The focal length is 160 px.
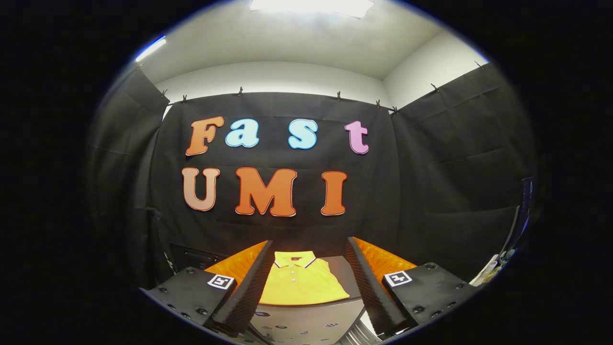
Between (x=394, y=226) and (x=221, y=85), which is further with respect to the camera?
(x=221, y=85)

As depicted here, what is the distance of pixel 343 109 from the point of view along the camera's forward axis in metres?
1.153

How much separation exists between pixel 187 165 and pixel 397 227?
5.421 feet

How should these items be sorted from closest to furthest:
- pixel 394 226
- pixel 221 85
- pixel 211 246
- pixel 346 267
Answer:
pixel 346 267 → pixel 211 246 → pixel 394 226 → pixel 221 85

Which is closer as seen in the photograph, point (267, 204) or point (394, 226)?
point (267, 204)

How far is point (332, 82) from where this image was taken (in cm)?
175.5

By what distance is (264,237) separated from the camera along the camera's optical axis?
885mm

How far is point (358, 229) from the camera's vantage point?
0.997m

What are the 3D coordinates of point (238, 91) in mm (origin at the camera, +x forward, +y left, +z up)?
(1161, 691, 953)

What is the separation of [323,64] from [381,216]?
8.189ft

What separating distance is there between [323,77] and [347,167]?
1669mm

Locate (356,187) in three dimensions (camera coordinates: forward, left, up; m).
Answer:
(1.032, -0.311, -0.064)

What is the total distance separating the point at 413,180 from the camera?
980 mm

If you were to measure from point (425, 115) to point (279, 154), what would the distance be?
1147 millimetres

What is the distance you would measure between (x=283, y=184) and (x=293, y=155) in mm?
222

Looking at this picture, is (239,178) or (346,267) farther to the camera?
(239,178)

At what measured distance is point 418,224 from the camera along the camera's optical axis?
87.0 cm

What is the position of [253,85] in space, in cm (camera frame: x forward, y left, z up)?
(152.7, 70.9, 132.9)

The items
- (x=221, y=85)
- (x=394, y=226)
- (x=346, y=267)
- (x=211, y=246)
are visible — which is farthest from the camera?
(x=221, y=85)

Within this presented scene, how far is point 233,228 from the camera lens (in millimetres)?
862

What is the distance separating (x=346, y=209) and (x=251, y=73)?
2.200 meters

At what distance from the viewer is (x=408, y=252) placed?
0.877 meters

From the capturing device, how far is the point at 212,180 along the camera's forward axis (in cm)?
88.0
